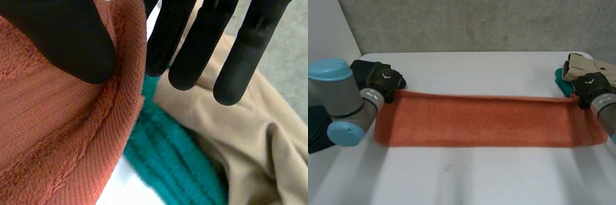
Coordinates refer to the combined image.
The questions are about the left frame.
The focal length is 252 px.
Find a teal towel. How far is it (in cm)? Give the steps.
Location: (178, 175)
Opposite edges: (155, 190), (207, 156)
Span in pixels = sqrt((207 - 155)**2 + (190 - 156)**2) = 62 px
Actual span ~ 5.3 cm
Depth = focal length * actual span / span in pixels = 252 * 5.3 / 62 = 21.5 cm
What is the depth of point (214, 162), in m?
0.201
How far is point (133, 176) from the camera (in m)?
0.209
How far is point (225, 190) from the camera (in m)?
0.200
